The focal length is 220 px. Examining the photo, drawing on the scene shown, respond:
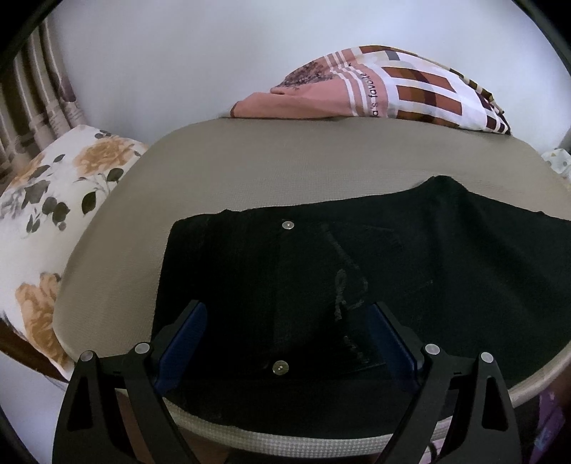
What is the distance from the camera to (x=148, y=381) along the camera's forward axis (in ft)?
0.155

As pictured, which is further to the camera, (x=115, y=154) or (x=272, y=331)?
(x=115, y=154)

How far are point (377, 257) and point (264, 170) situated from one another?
0.206m

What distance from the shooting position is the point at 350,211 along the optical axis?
0.201 m

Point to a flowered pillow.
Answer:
[54, 200]

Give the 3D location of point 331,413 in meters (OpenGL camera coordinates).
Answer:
(0.024, -0.092, -0.089)

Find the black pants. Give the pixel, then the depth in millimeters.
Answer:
[357,278], 157 millimeters

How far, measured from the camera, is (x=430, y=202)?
0.660 ft

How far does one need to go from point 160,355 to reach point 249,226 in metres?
0.137

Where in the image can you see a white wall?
(178, 57)

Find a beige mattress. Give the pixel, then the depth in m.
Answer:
(286,168), 0.296 m

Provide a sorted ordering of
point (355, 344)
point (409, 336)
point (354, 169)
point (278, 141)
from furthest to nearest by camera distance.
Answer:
point (278, 141) > point (354, 169) > point (355, 344) > point (409, 336)

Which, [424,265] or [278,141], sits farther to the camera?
[278,141]

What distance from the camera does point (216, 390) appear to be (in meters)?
0.100

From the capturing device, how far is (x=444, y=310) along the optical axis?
0.136 meters

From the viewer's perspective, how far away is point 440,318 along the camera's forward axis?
133 millimetres

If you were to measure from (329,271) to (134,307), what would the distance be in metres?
0.210

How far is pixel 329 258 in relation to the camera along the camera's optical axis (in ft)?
0.547

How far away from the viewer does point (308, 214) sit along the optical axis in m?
0.198

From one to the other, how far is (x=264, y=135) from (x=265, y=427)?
0.417 metres

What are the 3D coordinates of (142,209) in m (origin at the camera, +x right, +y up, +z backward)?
(-0.235, 0.052, -0.300)
